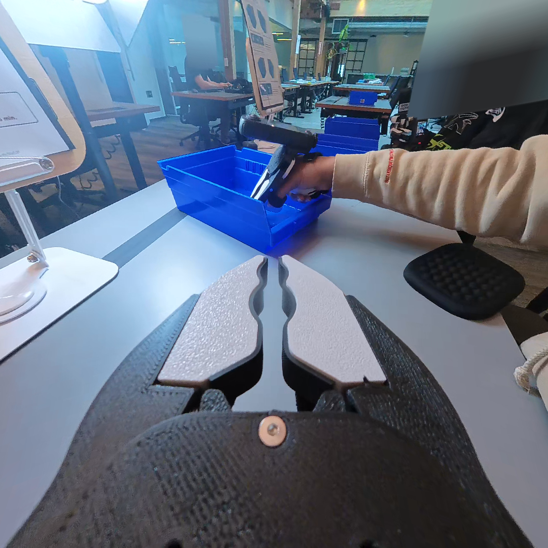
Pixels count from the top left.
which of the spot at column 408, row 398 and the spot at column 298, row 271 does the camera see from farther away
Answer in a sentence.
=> Given the spot at column 408, row 398 and the spot at column 298, row 271, the farther one from the lens is the spot at column 298, row 271.
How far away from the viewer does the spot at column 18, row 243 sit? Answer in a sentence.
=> In this image, the depth of the spot at column 18, row 243 is roughly 1.449 m.
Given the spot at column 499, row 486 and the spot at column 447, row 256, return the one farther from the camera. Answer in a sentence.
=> Seen from the camera, of the spot at column 499, row 486 and the spot at column 447, row 256 the further one is the spot at column 447, row 256.
